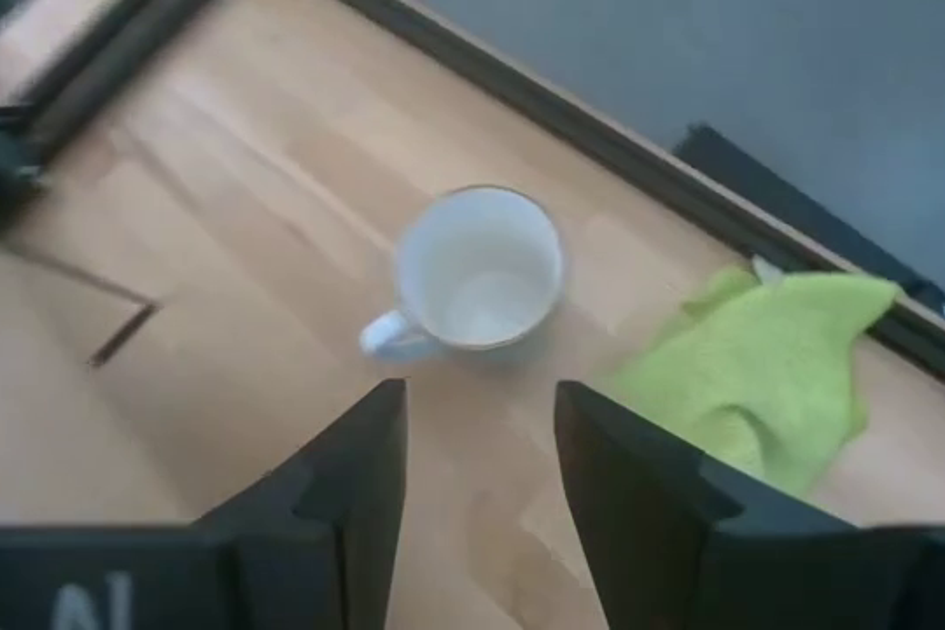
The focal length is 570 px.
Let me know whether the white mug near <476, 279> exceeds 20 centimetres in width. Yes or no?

no

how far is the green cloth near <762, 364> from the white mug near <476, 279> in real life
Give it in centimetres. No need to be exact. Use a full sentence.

The straight-line distance between the white mug near <476, 279> and the green cloth near <762, 364> is 18 centimetres.

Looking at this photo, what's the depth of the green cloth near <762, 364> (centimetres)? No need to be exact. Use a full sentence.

Relative to the camera, the green cloth near <762, 364> sits at a depth of 33 centimetres.

